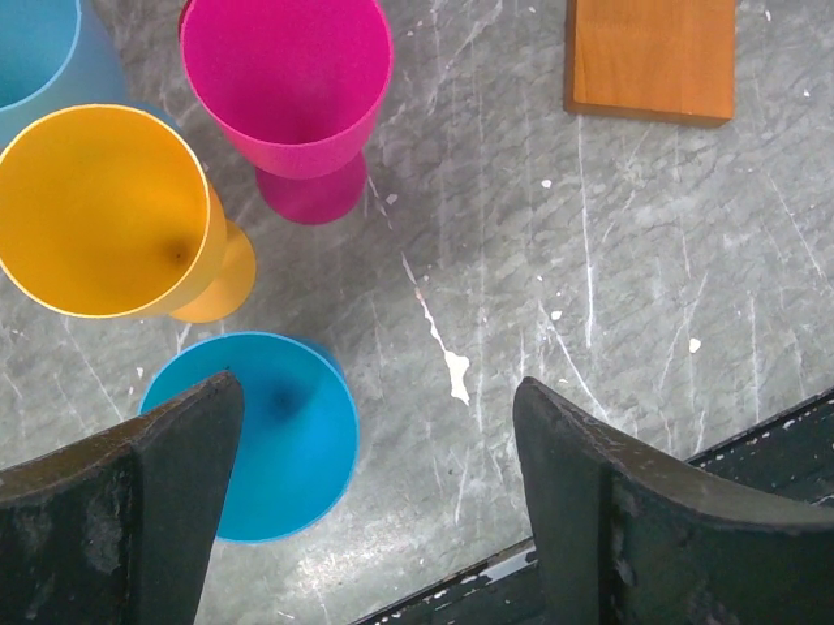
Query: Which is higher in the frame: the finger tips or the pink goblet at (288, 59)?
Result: The pink goblet at (288, 59) is higher in the frame.
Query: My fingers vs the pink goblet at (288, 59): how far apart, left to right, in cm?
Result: It comes to 5.2 cm left.
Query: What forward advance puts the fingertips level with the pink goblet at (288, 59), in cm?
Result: 19.7 cm in the pointing direction.
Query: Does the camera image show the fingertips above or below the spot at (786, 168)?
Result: The fingertips appear below the spot at (786, 168) in the camera image.
